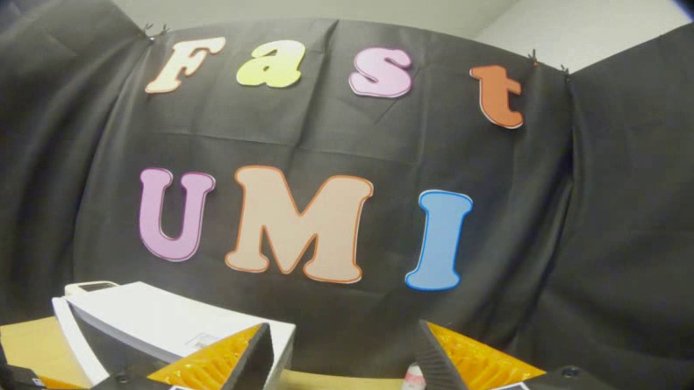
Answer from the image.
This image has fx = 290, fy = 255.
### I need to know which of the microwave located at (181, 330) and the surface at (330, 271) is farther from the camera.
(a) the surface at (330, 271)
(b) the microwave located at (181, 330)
(a)

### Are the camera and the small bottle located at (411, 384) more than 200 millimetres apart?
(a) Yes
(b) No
(a)

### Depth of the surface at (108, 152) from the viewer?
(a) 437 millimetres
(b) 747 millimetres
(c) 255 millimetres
(b)

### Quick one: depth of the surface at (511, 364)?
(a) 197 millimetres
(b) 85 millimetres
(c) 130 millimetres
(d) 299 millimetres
(b)

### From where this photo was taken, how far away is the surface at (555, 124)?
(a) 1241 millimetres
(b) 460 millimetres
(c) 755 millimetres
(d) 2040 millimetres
(c)

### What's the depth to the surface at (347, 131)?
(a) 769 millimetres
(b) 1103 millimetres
(a)

